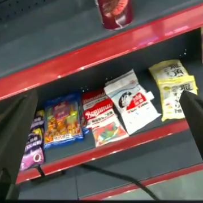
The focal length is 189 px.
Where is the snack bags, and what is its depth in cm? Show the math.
Location: (102, 112)
Endpoints: (87, 123), (114, 112)
Span in pixels = √((114 − 87)² + (123 − 112)²) = 29 px
True span ≈ 11.5 cm
Depth = focal length × true span / span in pixels = 189 × 11.5 / 29 = 74.9 cm
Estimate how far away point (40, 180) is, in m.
1.118
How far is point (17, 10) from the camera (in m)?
0.577
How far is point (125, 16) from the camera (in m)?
0.344
